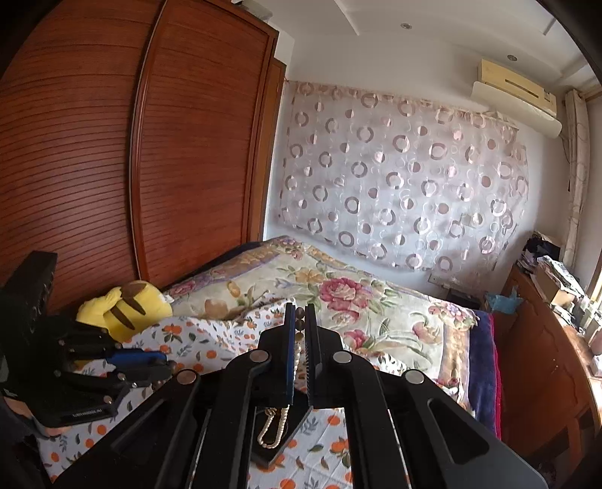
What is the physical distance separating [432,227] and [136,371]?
6.692 feet

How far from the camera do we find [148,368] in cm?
15.1

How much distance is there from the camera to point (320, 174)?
2.059 m

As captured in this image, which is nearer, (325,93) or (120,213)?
(120,213)

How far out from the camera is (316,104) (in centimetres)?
184.2

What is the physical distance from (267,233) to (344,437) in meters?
2.342

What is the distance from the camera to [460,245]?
161.8 cm

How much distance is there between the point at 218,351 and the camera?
41.3cm

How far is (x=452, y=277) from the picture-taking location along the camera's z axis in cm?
170.8

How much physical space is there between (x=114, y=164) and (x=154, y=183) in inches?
7.81

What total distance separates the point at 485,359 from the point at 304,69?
8.781ft

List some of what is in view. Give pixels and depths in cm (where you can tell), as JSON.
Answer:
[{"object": "long cream bead necklace", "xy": [285, 424]}, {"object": "wooden wardrobe", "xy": [132, 151], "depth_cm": 62.1}, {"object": "black jewelry tray", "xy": [268, 458]}]

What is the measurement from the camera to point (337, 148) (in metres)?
1.901

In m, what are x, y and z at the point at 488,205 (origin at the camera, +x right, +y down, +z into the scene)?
(1.540, -0.391, 1.391)

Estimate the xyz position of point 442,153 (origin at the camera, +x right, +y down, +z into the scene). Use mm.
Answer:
(1148, -806, 1479)

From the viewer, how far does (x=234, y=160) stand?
113.9 centimetres

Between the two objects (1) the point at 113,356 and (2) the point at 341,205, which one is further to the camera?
(2) the point at 341,205

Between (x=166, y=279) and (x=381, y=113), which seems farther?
(x=381, y=113)
